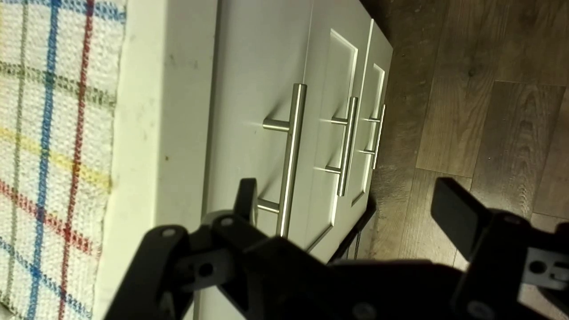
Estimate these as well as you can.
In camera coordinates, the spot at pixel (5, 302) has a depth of 9.7 inches.
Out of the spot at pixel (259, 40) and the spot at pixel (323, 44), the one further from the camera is the spot at pixel (323, 44).
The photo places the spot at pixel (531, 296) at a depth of 35.3 inches.
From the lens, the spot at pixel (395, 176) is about 39.7 inches away.
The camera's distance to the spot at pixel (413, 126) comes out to 37.9 inches.
